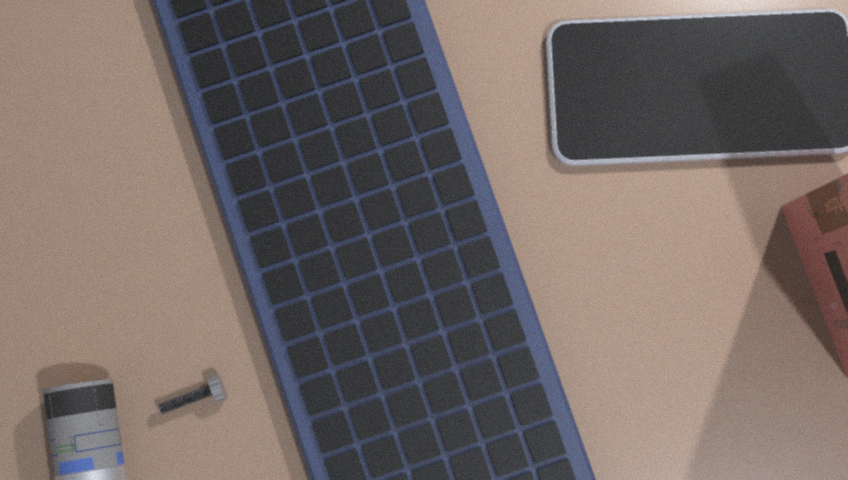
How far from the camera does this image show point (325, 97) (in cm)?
63.2

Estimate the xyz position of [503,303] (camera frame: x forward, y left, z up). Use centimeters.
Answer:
(62.1, -3.9, -3.1)

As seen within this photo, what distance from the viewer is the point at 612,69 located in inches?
25.30

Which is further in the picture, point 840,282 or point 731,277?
point 731,277

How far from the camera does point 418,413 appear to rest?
2.018 ft

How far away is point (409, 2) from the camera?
2.102 feet

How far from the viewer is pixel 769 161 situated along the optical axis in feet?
2.118

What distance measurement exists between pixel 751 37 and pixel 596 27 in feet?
0.257

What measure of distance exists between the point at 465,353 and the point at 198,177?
0.531 feet

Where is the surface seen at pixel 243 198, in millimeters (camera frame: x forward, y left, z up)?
(630, 89, 20)

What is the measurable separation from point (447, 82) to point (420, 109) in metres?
0.020

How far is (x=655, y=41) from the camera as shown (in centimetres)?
64.4

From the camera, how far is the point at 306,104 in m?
0.632

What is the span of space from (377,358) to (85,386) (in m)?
0.139

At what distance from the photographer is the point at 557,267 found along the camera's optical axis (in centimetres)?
64.0

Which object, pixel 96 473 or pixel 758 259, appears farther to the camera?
pixel 758 259
